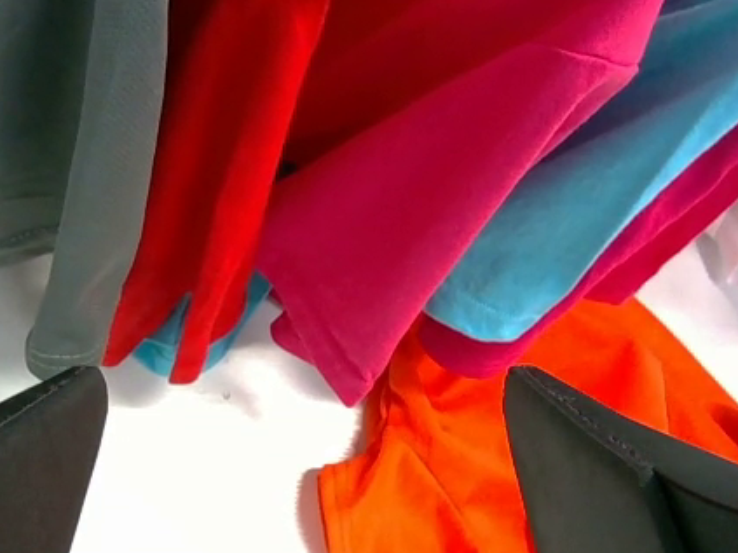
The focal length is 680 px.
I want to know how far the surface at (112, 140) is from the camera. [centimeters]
Roughly 16.7 centimeters from the viewpoint.
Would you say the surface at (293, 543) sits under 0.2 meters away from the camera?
No.
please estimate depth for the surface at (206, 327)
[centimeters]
Estimated at 27.8 centimeters.
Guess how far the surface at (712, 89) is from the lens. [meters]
0.201 meters or so.
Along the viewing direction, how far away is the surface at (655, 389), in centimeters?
The camera is 41.7 centimeters from the surface at (655, 389).
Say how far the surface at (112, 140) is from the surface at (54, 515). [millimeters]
~91 millimeters
